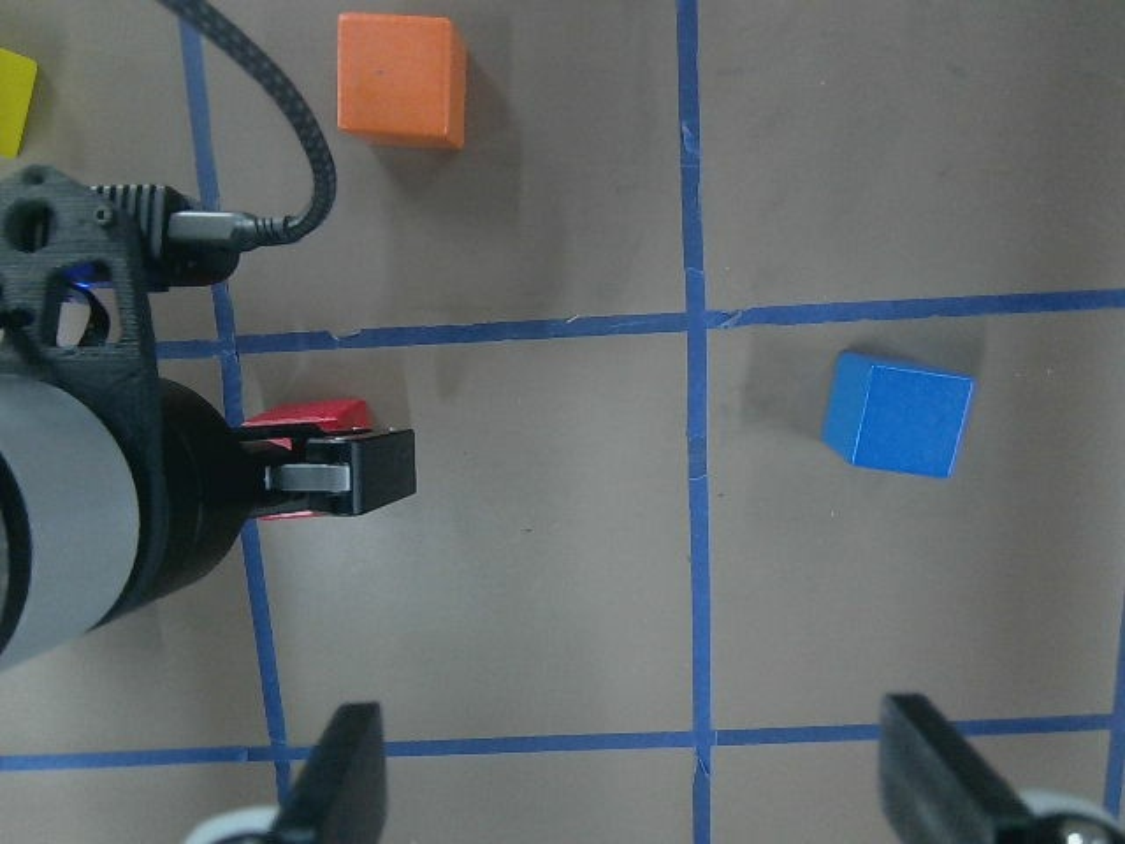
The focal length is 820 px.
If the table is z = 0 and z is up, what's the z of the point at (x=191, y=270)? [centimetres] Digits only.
16.1
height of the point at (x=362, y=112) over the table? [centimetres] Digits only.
5.0
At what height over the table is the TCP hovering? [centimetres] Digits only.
28.0
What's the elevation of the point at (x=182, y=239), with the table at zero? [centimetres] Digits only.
16.7
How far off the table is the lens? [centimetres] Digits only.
42.6
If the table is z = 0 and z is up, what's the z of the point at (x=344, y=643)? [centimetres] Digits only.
0.0
